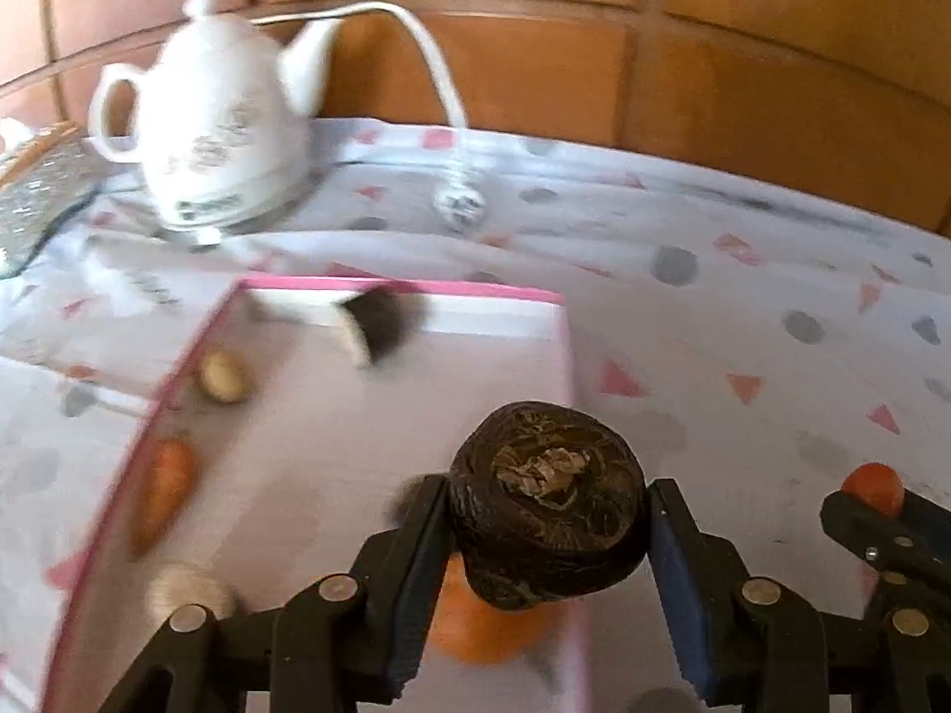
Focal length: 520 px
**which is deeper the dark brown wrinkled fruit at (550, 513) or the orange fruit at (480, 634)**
orange fruit

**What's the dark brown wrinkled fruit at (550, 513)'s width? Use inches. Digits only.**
1.7

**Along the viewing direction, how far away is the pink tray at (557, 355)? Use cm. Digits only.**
24.1

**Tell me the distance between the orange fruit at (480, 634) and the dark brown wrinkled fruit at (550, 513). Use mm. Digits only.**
68

